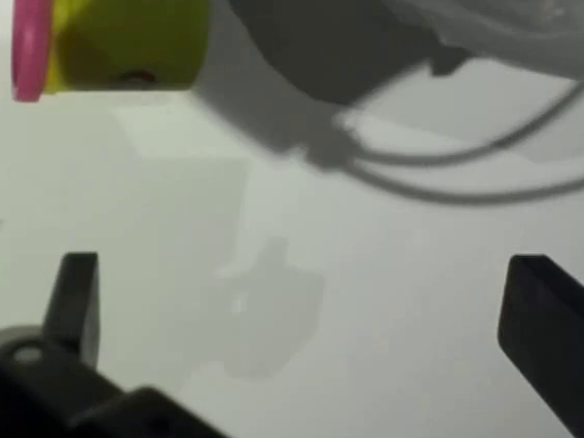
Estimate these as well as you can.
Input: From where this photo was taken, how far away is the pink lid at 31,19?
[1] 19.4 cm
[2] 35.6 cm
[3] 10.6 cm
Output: 1
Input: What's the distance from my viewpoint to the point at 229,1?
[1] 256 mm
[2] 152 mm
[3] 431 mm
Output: 1
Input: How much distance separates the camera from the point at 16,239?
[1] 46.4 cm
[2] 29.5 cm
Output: 2
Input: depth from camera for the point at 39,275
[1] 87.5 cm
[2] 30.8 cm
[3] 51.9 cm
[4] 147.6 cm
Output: 2
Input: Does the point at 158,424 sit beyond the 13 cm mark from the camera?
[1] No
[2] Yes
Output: 1
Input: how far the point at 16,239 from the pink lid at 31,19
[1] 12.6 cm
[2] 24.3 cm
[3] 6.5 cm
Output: 1
